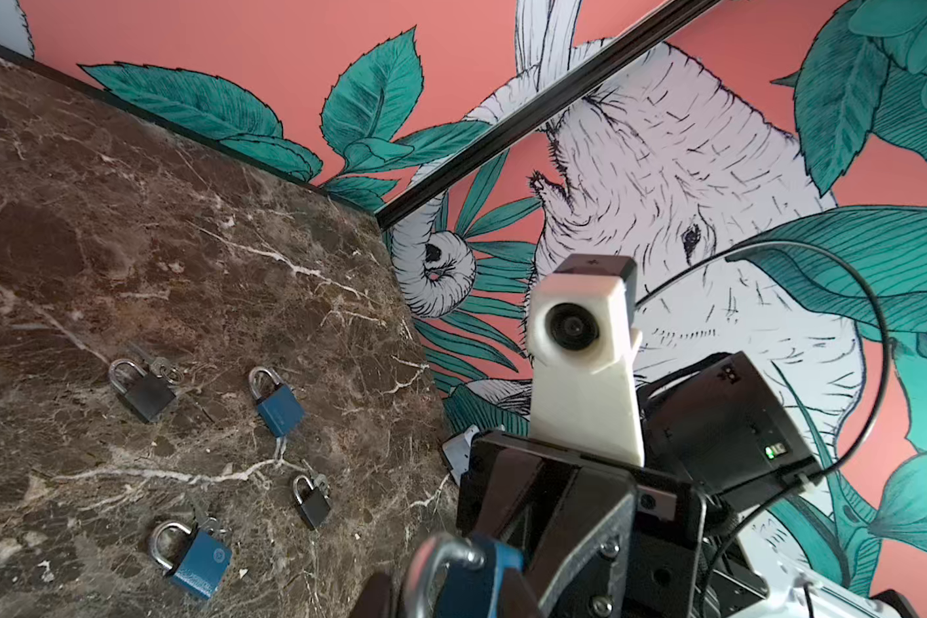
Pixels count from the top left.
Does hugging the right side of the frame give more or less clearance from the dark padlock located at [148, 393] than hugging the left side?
more
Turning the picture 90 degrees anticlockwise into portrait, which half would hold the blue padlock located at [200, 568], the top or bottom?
bottom
